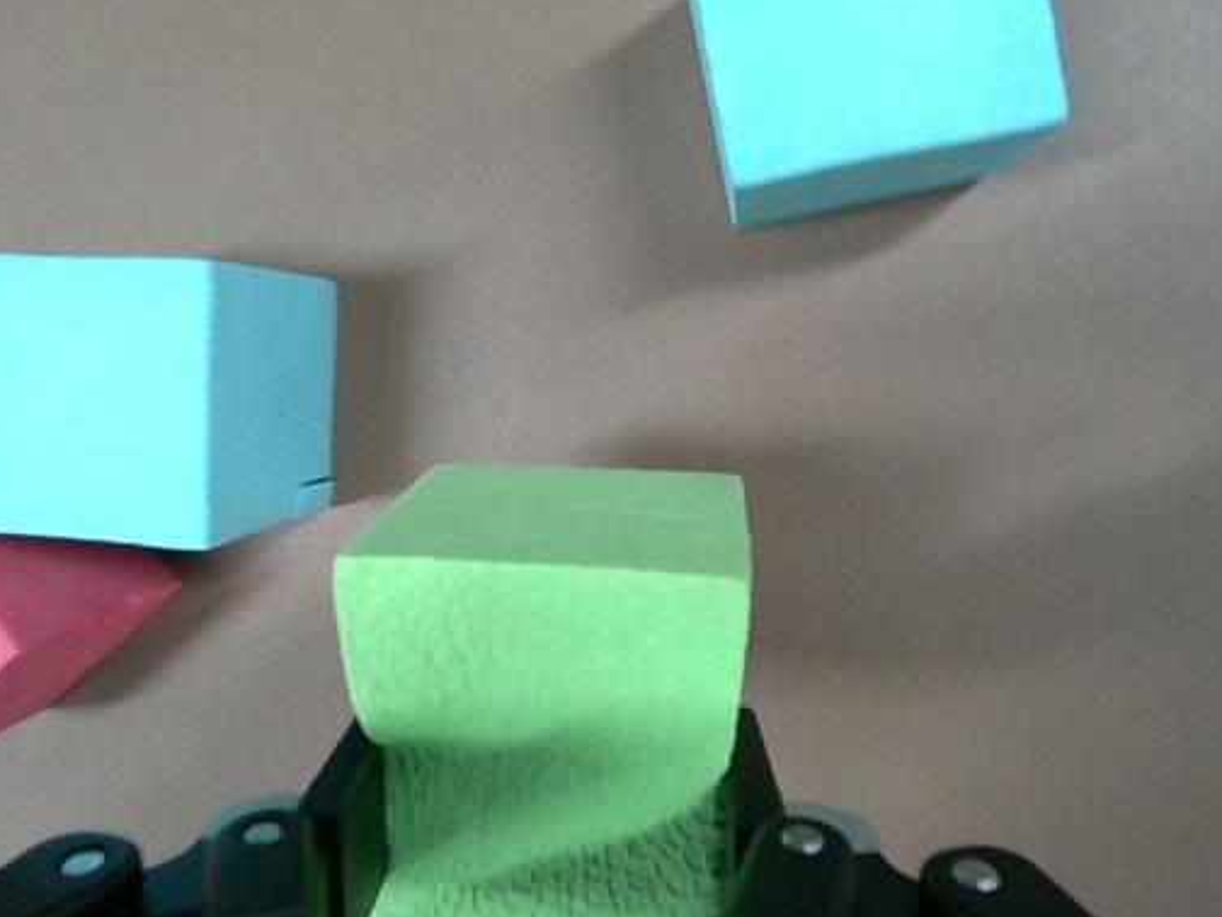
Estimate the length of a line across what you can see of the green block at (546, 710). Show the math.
Physical span ≈ 5.6 cm
Edge pixels: (354, 702), (736, 719)
Span in pixels = √((736 − 354)² + (719 − 702)²) = 382 px
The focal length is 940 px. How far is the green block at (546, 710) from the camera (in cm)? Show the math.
Depth = focal length × physical span / span in pixels = 940 × 5.6 / 382 = 13.8 cm
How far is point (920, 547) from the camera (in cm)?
23.2
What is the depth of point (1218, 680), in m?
0.23
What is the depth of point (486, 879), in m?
0.14
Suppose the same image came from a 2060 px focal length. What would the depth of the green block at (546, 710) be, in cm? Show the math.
Depth = focal length × physical span / span in pixels = 2060 × 5.6 / 382 = 30.2 cm
